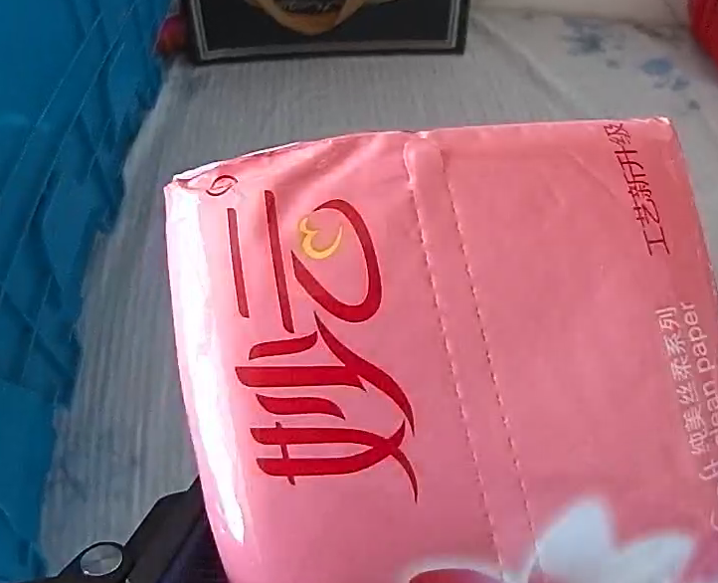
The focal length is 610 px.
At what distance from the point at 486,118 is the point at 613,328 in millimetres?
479

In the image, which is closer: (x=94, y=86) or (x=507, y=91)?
(x=94, y=86)

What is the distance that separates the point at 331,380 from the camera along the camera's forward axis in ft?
0.271

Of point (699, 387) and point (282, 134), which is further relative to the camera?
point (282, 134)

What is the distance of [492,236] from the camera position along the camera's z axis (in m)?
0.086

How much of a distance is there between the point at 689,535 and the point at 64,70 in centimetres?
33.2

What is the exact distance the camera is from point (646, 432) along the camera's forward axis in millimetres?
82

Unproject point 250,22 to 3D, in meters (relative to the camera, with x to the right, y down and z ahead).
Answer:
(-0.115, -0.255, 0.548)

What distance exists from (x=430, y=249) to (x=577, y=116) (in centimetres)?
50.6

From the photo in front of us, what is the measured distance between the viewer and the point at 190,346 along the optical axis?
0.287ft

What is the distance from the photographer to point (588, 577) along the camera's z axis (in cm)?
7.8

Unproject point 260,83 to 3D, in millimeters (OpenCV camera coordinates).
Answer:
(-102, -199, 568)

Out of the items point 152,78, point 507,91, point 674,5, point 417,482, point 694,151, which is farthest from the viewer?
point 674,5

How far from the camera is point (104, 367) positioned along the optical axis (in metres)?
0.402

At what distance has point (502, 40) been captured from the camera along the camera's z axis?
602 millimetres

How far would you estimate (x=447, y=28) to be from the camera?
1.839 ft

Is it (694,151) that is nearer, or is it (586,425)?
(586,425)

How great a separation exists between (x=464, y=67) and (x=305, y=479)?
0.561 metres

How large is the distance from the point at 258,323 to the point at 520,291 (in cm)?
3.7

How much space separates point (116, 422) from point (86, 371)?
0.159 ft

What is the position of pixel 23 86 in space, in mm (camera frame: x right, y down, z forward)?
(-165, -92, 249)

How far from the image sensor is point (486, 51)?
0.589m

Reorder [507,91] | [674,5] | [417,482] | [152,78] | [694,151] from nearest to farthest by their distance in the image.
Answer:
[417,482], [152,78], [694,151], [507,91], [674,5]
